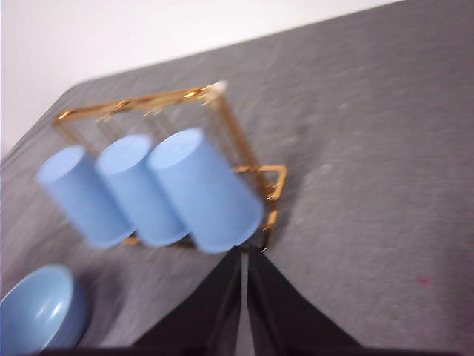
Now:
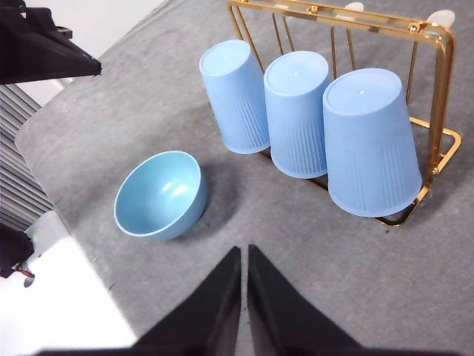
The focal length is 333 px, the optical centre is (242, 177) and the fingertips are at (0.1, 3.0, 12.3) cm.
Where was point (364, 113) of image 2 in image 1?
[182, 160]
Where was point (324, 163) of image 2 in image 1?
[184, 221]
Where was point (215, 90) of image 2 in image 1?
[61, 193]
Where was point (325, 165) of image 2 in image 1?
[186, 223]
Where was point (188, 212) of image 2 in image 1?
[63, 326]
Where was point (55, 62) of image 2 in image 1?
out of view
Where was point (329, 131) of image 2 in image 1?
[167, 186]
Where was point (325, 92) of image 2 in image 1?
[150, 157]
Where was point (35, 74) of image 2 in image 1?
out of view
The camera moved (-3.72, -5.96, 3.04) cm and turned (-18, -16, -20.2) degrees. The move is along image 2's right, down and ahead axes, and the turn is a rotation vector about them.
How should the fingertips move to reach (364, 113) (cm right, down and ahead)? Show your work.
In image 1: (182, 160)
Lens distortion: small
Without the rotation = (182, 160) rotated by (18, 16, 20.2) degrees = (303, 47)
Parallax in y = 47 − 113 = -66 px
Pixels from centre = 47 − 177 = -130 px
Depth = (focal length × move down − pixels from centre × move ahead) / parallax = (333 × (-5.96) − (-130) × 3.04) / (-66) = (-1984.68 − (-395.2)) / (-66) = -1589.48 / (-66) = 24.1 cm
Right of the camera = (x − centre x) × depth / focal length = (364 − 242) × 24.1 / 333 = 8.8 cm
Down from the camera = (y − centre y) × depth / focal length = (113 − 177) × 24.1 / 333 = -4.6 cm
From the fingertips = (right, down, depth) − fingertips = (8.8, -4.6, 24.1) − (0.1, 3.0, 12.3) = (8.7, -7.6, 11.8) cm
Is that point where the fingertips would close? no
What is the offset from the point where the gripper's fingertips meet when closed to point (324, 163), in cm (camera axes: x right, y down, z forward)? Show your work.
In image 1: (184, 221)
Lens distortion: small
Without the rotation = (184, 221) rotated by (18, 16, 20.2) degrees = (283, 111)
Parallax in y = 111 − 163 = -52 px
Pixels from centre = 111 − 177 = -66 px
Depth = (focal length × move down − pixels from centre × move ahead) / parallax = (333 × (-5.96) − (-66) × 3.04) / (-52) = (-1984.68 − (-200.64)) / (-52) = -1784.04 / (-52) = 34.3 cm
Right of the camera = (x − centre x) × depth / focal length = (324 − 242) × 34.3 / 333 = 8.4 cm
Down from the camera = (y − centre y) × depth / focal length = (163 − 177) × 34.3 / 333 = -1.4 cm
From the fingertips = (right, down, depth) − fingertips = (8.4, -1.4, 34.3) − (0.1, 3.0, 12.3) = (8.3, -4.4, 22.0) cm
Is that point where the fingertips would close? no
